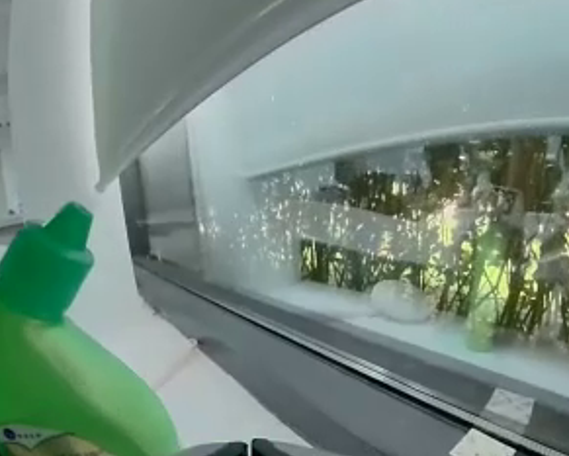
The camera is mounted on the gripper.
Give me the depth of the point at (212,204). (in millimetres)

872 millimeters

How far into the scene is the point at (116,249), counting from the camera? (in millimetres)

609 millimeters

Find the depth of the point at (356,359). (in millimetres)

336 millimeters

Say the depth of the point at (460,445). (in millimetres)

195 millimeters

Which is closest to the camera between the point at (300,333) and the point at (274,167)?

the point at (300,333)

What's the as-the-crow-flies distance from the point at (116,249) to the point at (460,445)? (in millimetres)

696 millimeters

